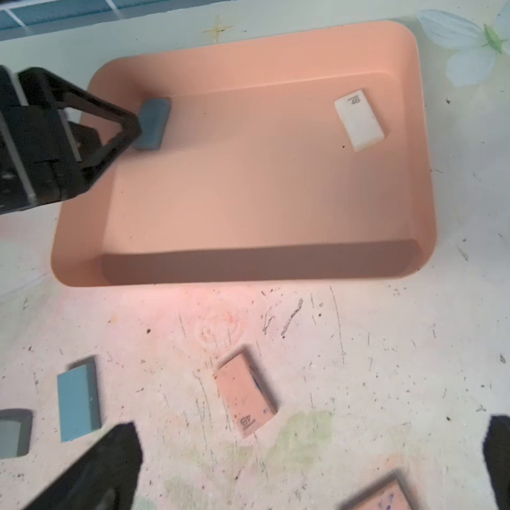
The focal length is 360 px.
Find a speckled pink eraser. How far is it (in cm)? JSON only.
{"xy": [250, 405], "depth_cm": 24.1}
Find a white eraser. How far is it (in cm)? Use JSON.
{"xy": [354, 108], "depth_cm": 29.8}
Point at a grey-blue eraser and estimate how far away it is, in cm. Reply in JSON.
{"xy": [75, 382], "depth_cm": 26.7}
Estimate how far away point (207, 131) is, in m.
0.33
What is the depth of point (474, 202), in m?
0.27
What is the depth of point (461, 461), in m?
0.22
